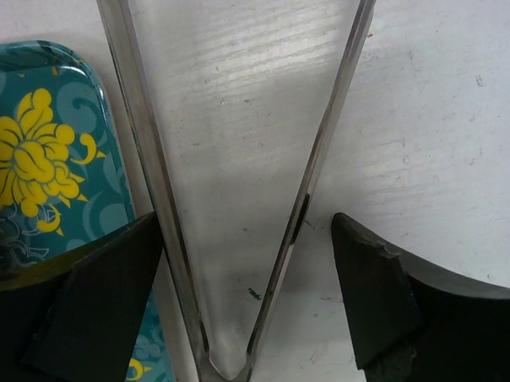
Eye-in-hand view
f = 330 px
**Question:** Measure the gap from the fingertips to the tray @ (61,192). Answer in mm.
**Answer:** Estimated at 88 millimetres.

